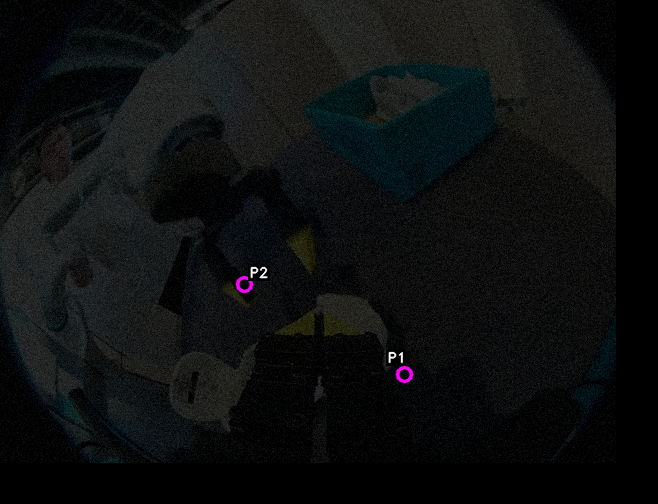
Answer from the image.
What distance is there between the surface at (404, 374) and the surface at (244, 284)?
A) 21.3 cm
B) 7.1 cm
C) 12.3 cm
A)
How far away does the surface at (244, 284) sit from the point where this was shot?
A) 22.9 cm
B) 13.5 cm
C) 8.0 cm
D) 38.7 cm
A)
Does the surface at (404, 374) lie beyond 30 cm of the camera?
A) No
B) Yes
A)
